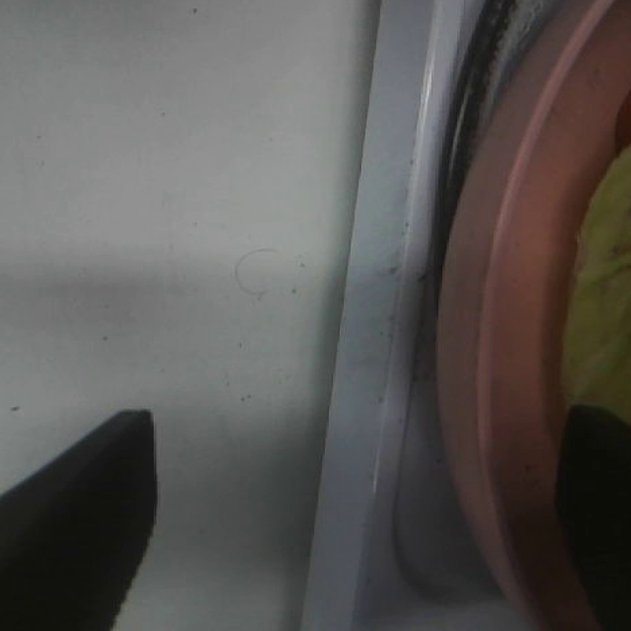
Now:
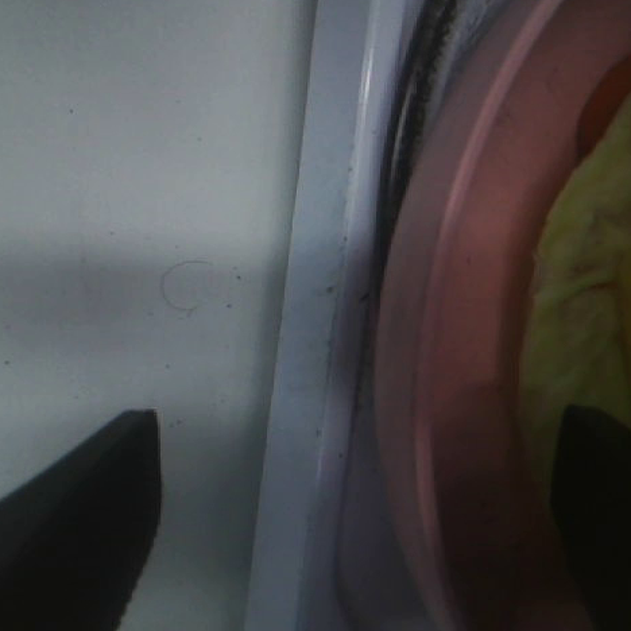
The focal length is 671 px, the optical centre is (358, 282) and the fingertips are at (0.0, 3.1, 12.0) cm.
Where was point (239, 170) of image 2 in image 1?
[306, 166]
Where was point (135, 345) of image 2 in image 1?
[212, 326]
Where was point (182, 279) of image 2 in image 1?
[253, 266]
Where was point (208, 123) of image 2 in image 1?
[280, 123]
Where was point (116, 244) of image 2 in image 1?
[198, 233]
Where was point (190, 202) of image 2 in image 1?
[263, 196]
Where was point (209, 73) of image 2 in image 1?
[283, 76]
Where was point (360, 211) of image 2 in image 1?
[421, 200]
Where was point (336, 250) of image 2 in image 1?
[398, 235]
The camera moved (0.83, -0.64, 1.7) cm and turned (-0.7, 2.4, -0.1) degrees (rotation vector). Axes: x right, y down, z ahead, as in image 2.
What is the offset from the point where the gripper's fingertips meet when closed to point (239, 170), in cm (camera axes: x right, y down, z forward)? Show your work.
Match in image 1: (306, 166)
Lens distortion: small
Without the rotation = (306, 166) rotated by (0.7, -2.4, 0.1) degrees = (278, 157)
Parallax in x = 278 - 239 = 39 px
Pixels from centre = 278 - 358 = -80 px
Depth = (focal length * move right - pixels from centre * move ahead) / parallax = (671 * 0.83 - (-80) * 1.7) / 39 = (556.93 - (-136)) / 39 = 692.93 / 39 = 17.8 cm
Right of the camera = (x - centre x) * depth / focal length = (239 - 358) * 17.8 / 671 = -3.2 cm
Down from the camera = (y - centre y) * depth / focal length = (170 - 282) * 17.8 / 671 = -3.0 cm
From the fingertips = (right, down, depth) - fingertips = (-3.2, -3.0, 17.8) - (0.0, 3.1, 12.0) = (-3.2, -6.1, 5.8) cm
Would closing now pinch that exact spot? no
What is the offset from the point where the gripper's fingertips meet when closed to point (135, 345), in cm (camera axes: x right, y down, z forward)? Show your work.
Match in image 1: (212, 326)
Lens distortion: small
Without the rotation = (212, 326) rotated by (0.7, -2.4, 0.1) degrees = (182, 318)
Parallax in x = 182 - 135 = 47 px
Pixels from centre = 182 - 358 = -176 px
Depth = (focal length * move right - pixels from centre * move ahead) / parallax = (671 * 0.83 - (-176) * 1.7) / 47 = (556.93 - (-299.2)) / 47 = 856.13 / 47 = 18.2 cm
Right of the camera = (x - centre x) * depth / focal length = (135 - 358) * 18.2 / 671 = -6.0 cm
Down from the camera = (y - centre y) * depth / focal length = (345 - 282) * 18.2 / 671 = 1.7 cm
From the fingertips = (right, down, depth) - fingertips = (-6.0, 1.7, 18.2) - (0.0, 3.1, 12.0) = (-6.0, -1.4, 6.2) cm
Would closing now pinch that exact spot? no
